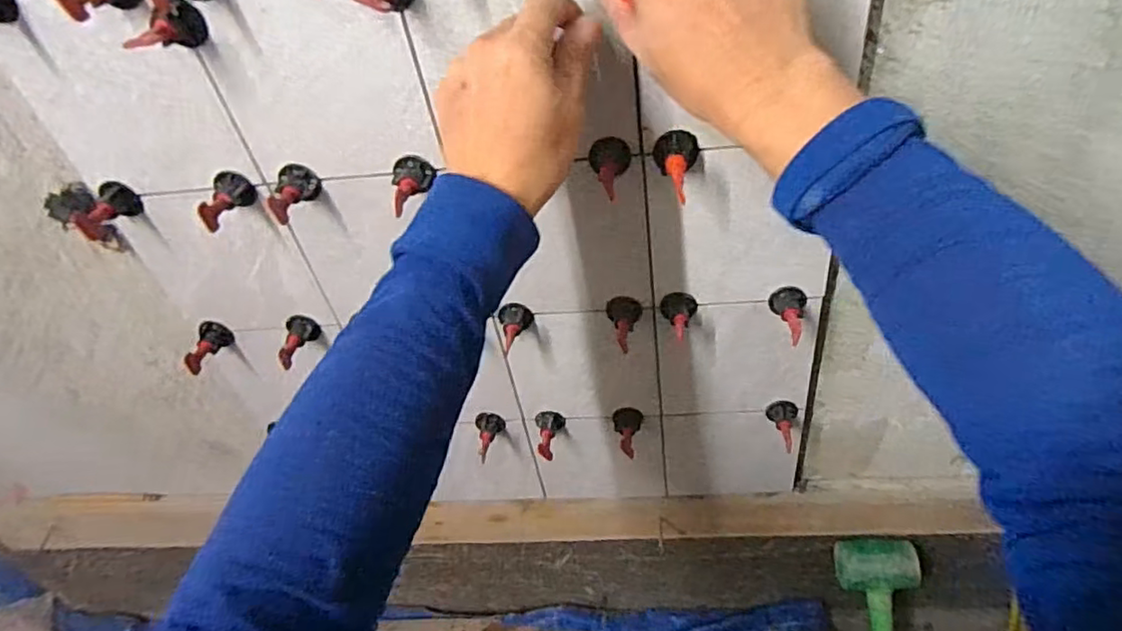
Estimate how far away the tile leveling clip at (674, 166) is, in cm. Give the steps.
Edge pixels: (681, 129), (681, 205)
Physical size ≈ 5.6 cm
Apparent size = 205 - 129 = 76 px
Focal length ≈ 620 px
Depth = focal length * physical size / apparent size = 620 * 5.6 / 76 = 45.7 cm
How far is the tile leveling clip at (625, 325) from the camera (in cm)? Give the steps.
Edge pixels: (624, 295), (624, 353)
Physical size ≈ 5.1 cm
Apparent size = 353 - 295 = 58 px
Depth = focal length * physical size / apparent size = 620 * 5.1 / 58 = 54.5 cm
